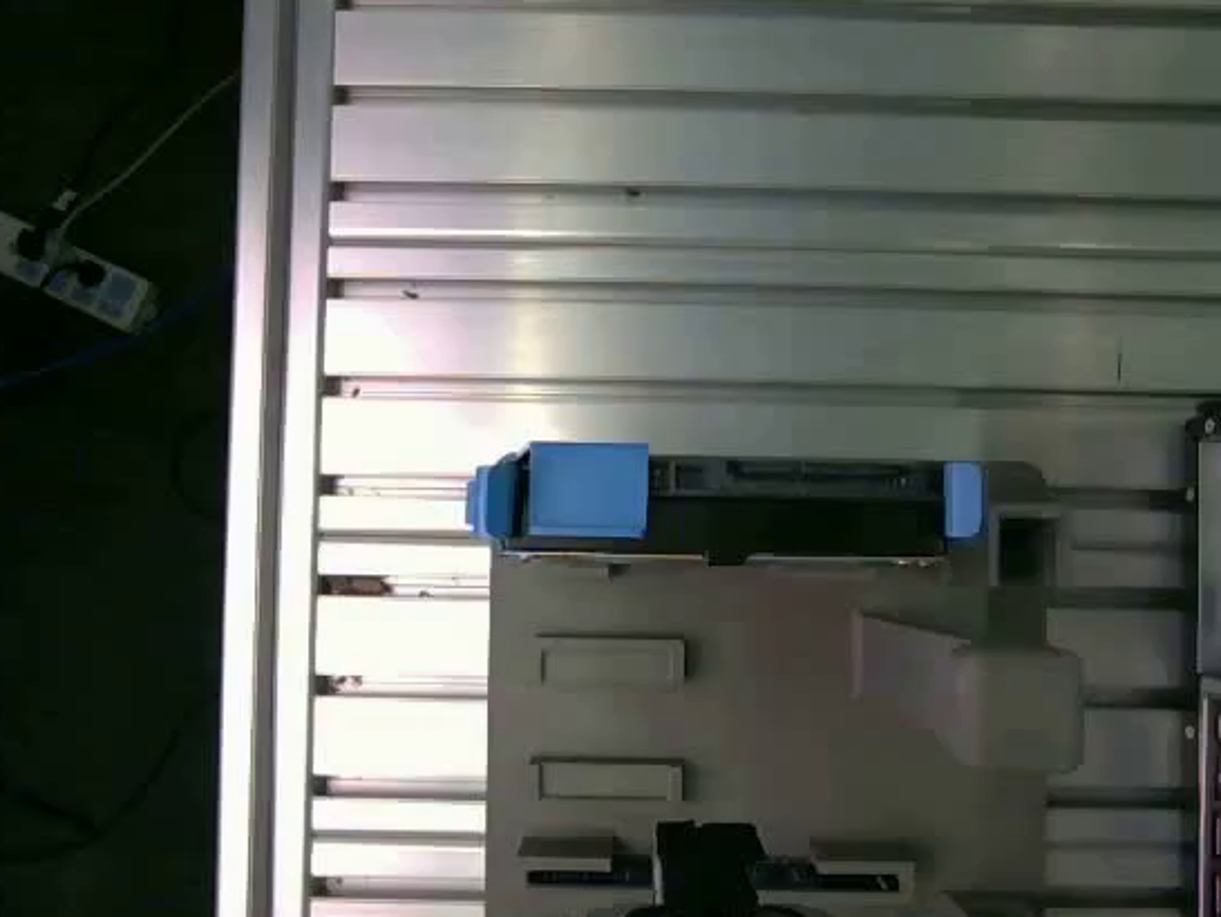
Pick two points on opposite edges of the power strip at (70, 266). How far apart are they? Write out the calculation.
True size: about 7.3 cm
Endpoints: (55, 299), (79, 248)
Size in the image = sqrt((79 - 55)^2 + (299 - 248)^2) = 56 px
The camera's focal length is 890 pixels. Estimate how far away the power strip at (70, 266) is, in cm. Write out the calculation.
Distance = focal length * true size / size in the image = 890 * 7.3 / 56 = 116.0 cm
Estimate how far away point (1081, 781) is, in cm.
35.1
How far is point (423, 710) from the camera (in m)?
0.351
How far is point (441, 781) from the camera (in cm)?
35.1
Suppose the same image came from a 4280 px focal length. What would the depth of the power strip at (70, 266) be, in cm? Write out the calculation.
Distance = focal length * true size / size in the image = 4280 * 7.3 / 56 = 557.9 cm
